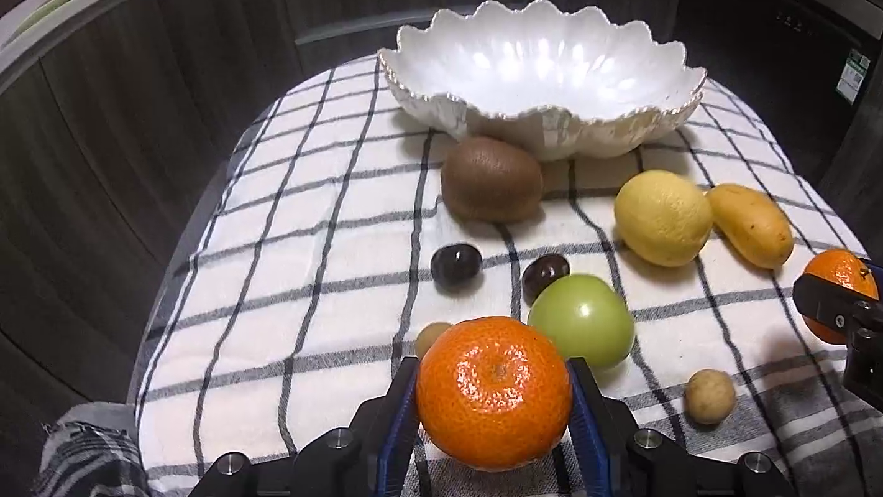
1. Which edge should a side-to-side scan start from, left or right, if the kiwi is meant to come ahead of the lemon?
left
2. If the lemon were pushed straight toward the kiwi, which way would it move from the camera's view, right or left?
left
